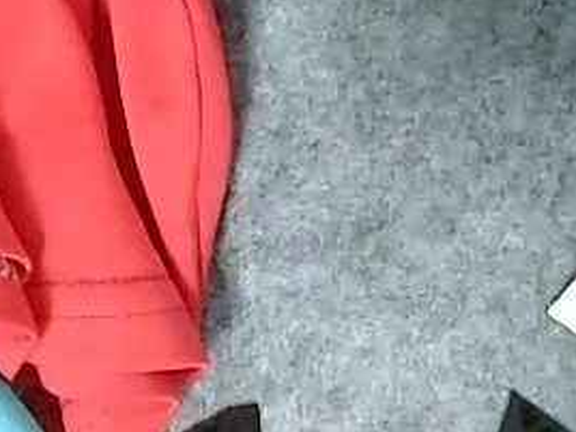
> Estimate depth: the surface at (x=364, y=344).
A: 209 mm
B: 532 mm
C: 849 mm
D: 333 mm
A: 209 mm
> Estimate depth: the surface at (x=334, y=106).
A: 202 mm
B: 96 mm
A: 202 mm
> Estimate depth: the surface at (x=121, y=84).
A: 37 mm
B: 110 mm
C: 189 mm
D: 64 mm
C: 189 mm
> Estimate depth: the surface at (x=252, y=280).
A: 55 mm
B: 108 mm
C: 209 mm
C: 209 mm
> Estimate depth: the surface at (x=99, y=41).
A: 274 mm
B: 192 mm
B: 192 mm
> Estimate depth: the surface at (x=48, y=54).
A: 261 mm
B: 130 mm
C: 184 mm
D: 92 mm
C: 184 mm
> does the surface at (x=97, y=132) exceed 300 mm in distance from the camera
A: No
B: Yes
A: No
> In three-dimensional space, how far apart are the surface at (x=99, y=41) and the surface at (x=121, y=84)?
A: 10 mm
B: 21 mm
C: 42 mm
A: 10 mm
